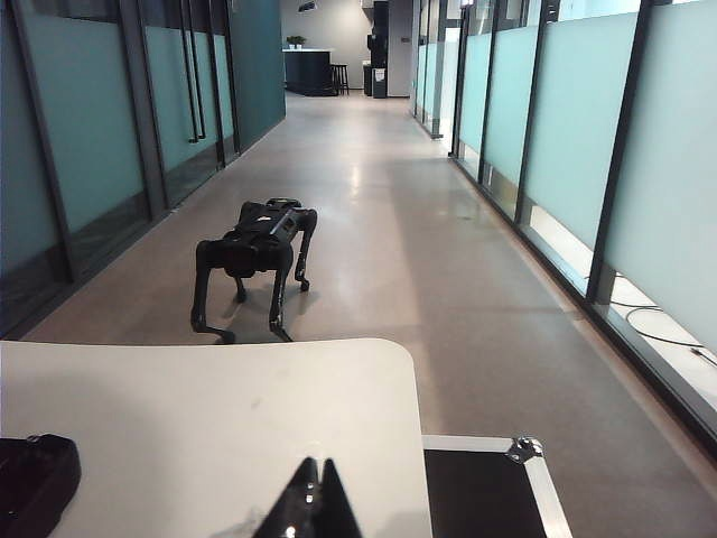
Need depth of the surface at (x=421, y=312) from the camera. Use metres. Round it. About 2.34 m from the camera.
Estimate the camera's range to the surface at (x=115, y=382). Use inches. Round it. 21 in or so.
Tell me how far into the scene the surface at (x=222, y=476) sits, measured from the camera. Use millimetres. Estimated at 419 mm.
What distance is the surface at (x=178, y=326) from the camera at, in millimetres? Around 2199 mm.
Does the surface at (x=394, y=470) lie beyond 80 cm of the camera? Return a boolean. False
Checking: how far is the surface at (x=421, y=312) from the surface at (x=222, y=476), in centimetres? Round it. Best guess: 195 cm.
